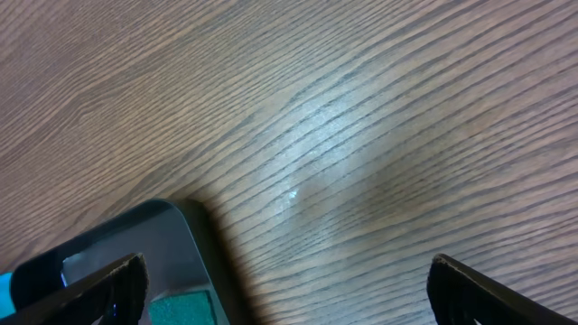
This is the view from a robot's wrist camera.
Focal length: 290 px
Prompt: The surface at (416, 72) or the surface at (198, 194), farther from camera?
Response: The surface at (198, 194)

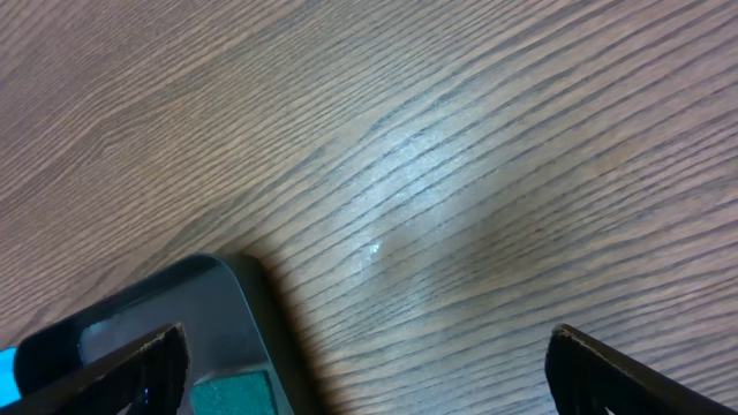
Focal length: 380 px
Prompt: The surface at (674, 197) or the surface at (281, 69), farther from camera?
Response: The surface at (281, 69)

